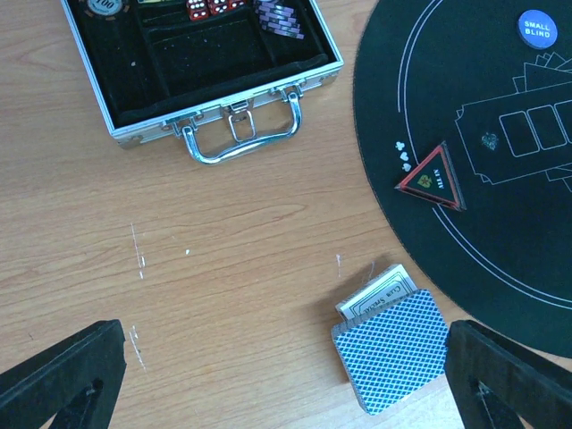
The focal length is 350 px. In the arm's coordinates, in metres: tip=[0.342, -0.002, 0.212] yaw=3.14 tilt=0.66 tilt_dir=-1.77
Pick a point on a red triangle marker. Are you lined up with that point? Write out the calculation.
Red triangle marker: at (432, 182)
Going straight down, the gripper lands at: (248, 307)
Gap right in the picture ≈ 0.169 m
Gap up in the picture ≈ 0.112 m
Picture right, in the arm's axes = (cos(yaw), sin(yaw)) = (cos(3.14), sin(3.14)) = (-1.000, 0.002)
Picture up, in the arm's axes = (-sin(yaw), cos(yaw)) = (-0.002, -1.000)
Move = gap right · picture right + gap up · picture up = 0.169 · (-1.000, 0.002) + 0.112 · (-0.002, -1.000) = (-0.169, -0.112) m
Target = tip + move = (0.342, -0.002) + (-0.169, -0.112) = (0.173, -0.114) m
Length of the move = √((-0.169)² + (-0.112)²) = 0.203 m
Lined up (within 0.02 m)? 0.203 ≥ 0.02, so no
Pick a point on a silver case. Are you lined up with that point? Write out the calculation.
Silver case: at (235, 107)
Going straight down, the gripper lands at: (248, 307)
Gap right in the picture ≈ -0.016 m
Gap up in the picture ≈ 0.160 m
Picture right, in the arm's axes = (cos(yaw), sin(yaw)) = (cos(3.14), sin(3.14)) = (-1.000, 0.002)
Picture up, in the arm's axes = (-sin(yaw), cos(yaw)) = (-0.002, -1.000)
Move = gap right · picture right + gap up · picture up = -0.016 · (-1.000, 0.002) + 0.160 · (-0.002, -1.000) = (0.016, -0.160) m
Target = tip + move = (0.342, -0.002) + (0.016, -0.160) = (0.358, -0.162) m
Length of the move = √(0.016² + (-0.160)²) = 0.161 m
Lined up (within 0.02 m)? 0.161 ≥ 0.02, so no
